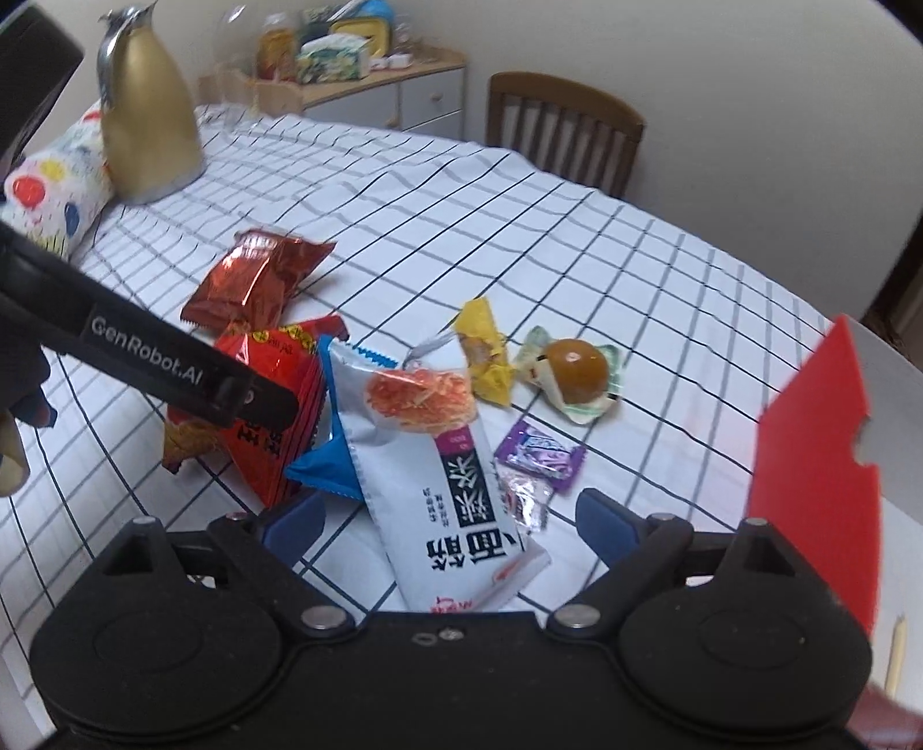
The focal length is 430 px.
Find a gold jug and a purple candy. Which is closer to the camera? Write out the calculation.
Gold jug: pixel (152, 142), depth ≈ 36.4 cm
Purple candy: pixel (526, 449), depth ≈ 22.1 cm
Depths: 22.1 < 36.4
Closer to the camera: purple candy
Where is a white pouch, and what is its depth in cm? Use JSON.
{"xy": [421, 454], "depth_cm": 15.9}
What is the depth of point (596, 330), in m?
0.290
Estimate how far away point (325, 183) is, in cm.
41.4
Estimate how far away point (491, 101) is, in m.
0.934
